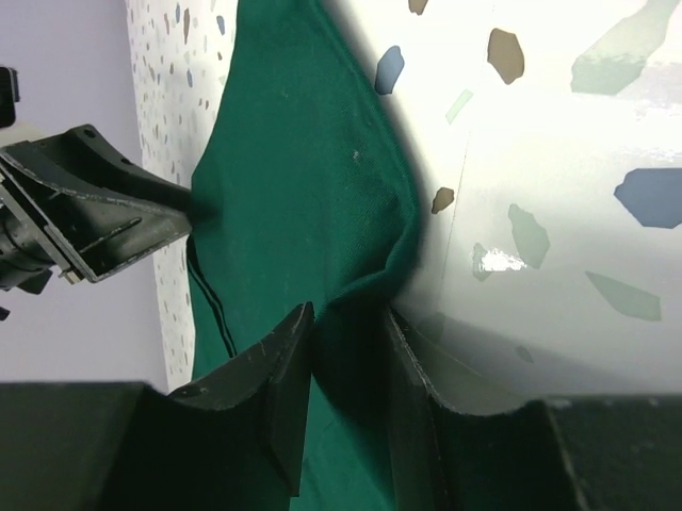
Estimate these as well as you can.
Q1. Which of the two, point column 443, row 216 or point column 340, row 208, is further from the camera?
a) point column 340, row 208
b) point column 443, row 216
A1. a)

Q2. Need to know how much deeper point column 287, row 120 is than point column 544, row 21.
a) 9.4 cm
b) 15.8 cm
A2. a)

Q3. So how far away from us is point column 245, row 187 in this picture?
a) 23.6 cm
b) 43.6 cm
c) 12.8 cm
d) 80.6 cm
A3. a)

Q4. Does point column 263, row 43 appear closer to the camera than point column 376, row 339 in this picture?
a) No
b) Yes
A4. a)

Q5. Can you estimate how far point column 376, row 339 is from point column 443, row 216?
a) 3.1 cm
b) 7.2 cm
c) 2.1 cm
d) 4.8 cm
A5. d)

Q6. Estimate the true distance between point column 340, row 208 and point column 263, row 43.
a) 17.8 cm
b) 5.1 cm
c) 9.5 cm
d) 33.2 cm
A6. c)

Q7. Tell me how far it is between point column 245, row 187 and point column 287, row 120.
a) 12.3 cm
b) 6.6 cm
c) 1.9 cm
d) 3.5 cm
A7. b)

